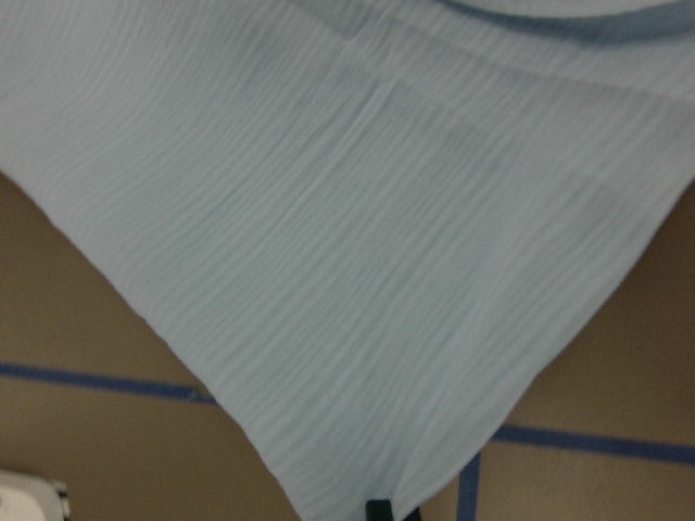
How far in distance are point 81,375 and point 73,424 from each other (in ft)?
0.12

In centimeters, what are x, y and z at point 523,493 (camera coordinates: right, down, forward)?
(8.8, 11.8, 25.2)

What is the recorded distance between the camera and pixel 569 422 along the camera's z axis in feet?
0.79

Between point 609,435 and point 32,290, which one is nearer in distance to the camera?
point 609,435

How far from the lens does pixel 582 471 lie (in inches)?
9.59

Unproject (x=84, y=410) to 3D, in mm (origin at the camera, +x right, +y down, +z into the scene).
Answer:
(-166, 96, 315)

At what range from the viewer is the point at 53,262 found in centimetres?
29.8

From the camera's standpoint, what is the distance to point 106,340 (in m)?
0.30

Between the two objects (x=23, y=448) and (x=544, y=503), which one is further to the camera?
(x=23, y=448)

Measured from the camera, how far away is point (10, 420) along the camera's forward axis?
0.33 meters

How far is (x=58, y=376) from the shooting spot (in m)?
0.32

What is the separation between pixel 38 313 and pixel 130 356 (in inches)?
2.66

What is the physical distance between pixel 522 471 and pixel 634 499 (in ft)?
0.17

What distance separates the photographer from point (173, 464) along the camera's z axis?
304 millimetres

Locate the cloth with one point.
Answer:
(348, 271)

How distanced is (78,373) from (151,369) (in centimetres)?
5.3

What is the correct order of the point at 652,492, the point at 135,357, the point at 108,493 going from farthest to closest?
the point at 108,493
the point at 135,357
the point at 652,492

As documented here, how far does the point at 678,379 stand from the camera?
227mm
